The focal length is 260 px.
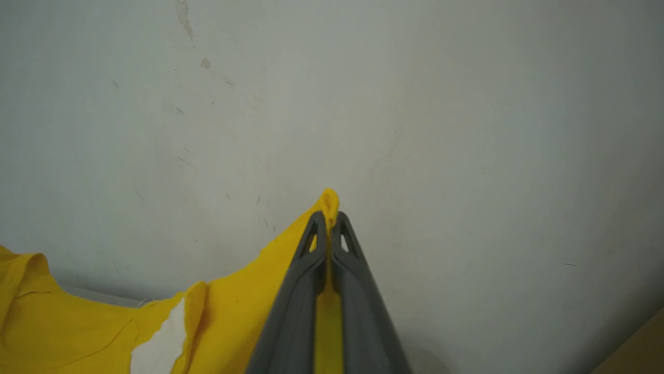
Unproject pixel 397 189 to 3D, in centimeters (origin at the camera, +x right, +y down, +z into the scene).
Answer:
(12.6, 0.8, 47.4)

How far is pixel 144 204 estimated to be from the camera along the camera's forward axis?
1.787ft

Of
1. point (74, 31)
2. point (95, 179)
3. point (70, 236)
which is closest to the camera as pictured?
point (74, 31)

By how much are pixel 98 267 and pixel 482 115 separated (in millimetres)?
941

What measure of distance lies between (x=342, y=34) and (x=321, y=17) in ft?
0.126

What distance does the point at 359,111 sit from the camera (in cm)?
42.6

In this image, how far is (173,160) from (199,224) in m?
0.145

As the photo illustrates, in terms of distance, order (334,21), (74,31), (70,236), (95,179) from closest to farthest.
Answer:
(334,21) → (74,31) → (95,179) → (70,236)

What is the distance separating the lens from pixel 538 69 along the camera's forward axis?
37.5cm

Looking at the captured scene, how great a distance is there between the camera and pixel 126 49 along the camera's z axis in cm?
42.3

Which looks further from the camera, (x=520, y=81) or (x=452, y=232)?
(x=452, y=232)

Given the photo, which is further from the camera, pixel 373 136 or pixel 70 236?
pixel 70 236

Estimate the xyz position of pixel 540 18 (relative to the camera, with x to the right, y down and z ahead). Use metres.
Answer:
(0.303, -0.240, 0.351)

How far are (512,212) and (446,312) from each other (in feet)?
0.946

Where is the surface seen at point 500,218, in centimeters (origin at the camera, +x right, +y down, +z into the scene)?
(32.3, 6.2, 47.8)

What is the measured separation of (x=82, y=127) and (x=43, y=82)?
10.3 cm

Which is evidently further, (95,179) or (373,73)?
(95,179)

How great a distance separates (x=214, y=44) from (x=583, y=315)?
95.7 cm

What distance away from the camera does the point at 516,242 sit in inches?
19.56

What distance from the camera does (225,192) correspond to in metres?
0.512

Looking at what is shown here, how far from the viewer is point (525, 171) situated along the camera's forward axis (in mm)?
439

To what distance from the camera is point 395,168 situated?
0.458 meters

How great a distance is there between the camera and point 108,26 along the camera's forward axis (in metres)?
0.411
